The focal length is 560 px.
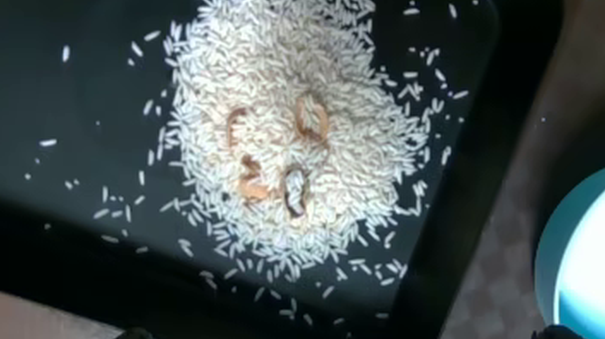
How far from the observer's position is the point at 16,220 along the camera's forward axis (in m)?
0.247

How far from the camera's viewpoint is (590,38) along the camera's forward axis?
0.241 metres

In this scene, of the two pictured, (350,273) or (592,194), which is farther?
(350,273)

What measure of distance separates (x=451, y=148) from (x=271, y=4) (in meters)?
0.101

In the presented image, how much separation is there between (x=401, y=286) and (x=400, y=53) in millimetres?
105

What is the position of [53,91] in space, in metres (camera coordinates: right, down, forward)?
(-0.104, -0.033, 0.240)

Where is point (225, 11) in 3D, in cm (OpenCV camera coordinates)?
(-3.2, -6.7, 23.6)

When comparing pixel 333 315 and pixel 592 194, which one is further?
pixel 333 315

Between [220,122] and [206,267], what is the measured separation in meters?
0.065

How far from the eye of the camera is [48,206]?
246 mm

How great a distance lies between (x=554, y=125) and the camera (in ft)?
0.806

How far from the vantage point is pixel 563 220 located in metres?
0.235

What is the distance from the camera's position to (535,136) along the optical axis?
0.246 m

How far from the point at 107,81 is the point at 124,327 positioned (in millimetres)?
101

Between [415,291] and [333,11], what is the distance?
12.8 cm

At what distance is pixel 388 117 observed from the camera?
0.243 meters

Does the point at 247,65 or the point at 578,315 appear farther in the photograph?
the point at 578,315

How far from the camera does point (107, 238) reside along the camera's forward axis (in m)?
0.248

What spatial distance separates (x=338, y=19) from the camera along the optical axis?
0.781ft

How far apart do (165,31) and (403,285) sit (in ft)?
0.500

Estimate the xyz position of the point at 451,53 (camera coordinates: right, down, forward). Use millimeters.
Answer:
(66, -51, 241)
